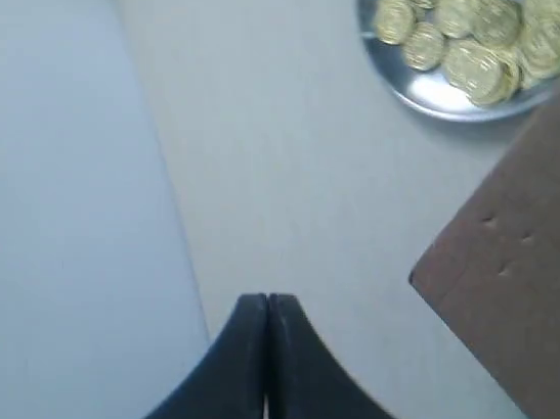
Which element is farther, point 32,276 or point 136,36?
point 136,36

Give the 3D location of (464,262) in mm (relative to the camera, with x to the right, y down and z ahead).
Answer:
(104, 30, 289)

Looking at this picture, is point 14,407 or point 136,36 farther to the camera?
point 136,36

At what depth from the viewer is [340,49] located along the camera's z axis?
17.79 inches

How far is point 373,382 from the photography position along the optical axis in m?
0.475

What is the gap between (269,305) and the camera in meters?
0.109

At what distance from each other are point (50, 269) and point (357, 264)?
1.074 feet

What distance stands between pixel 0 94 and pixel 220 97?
9.70 inches

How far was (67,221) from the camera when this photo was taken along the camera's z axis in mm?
570

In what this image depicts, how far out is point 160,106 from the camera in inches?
26.50

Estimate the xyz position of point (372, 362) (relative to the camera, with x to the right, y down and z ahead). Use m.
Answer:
(0.085, 0.141, 0.474)

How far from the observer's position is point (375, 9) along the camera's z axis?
0.412 metres

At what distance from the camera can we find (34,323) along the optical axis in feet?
1.695

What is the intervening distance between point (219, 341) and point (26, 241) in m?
0.511

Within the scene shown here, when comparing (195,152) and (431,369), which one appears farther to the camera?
(195,152)

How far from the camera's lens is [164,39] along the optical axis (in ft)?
2.106

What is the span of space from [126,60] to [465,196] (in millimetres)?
505

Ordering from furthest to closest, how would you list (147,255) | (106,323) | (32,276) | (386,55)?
(147,255)
(106,323)
(32,276)
(386,55)

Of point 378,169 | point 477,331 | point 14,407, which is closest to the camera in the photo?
point 477,331

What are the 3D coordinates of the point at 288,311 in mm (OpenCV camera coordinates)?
(2, 21, 106)

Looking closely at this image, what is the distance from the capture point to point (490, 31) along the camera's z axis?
35.3cm

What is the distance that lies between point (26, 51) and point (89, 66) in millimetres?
77

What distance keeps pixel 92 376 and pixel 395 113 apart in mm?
413
